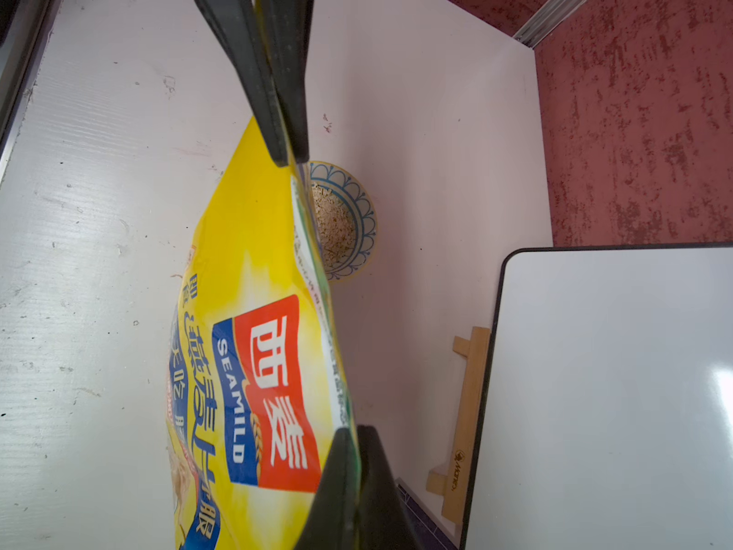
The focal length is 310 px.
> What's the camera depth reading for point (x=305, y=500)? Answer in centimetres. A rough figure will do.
Around 11 cm
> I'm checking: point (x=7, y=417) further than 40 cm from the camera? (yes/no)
No
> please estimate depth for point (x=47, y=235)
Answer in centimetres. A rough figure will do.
Around 25 cm
